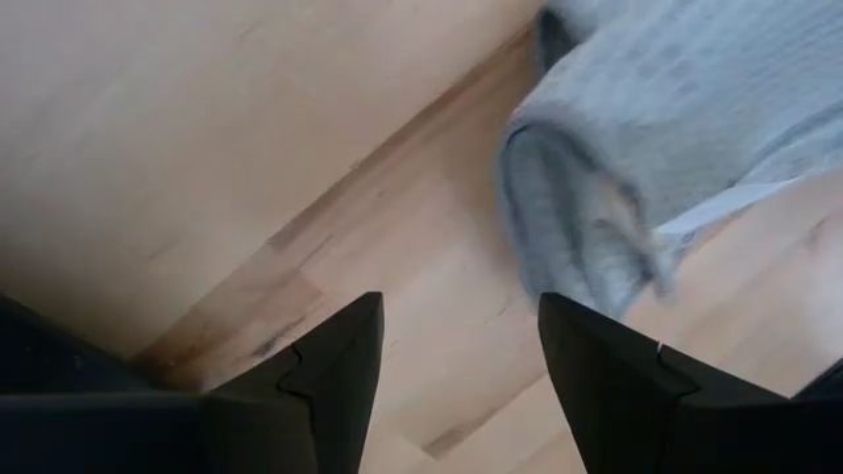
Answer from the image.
Question: how far ahead along the gripper direction is the cloth at column 686, row 103
No need to be exact.
Answer: 61 mm

Question: What side-to-side motion aligns the claw with the cloth at column 686, row 103? No need to be exact.
Answer: right by 83 mm

Question: End effector frame, image vertical: up or down toward the cloth at column 686, row 103?
Answer: up

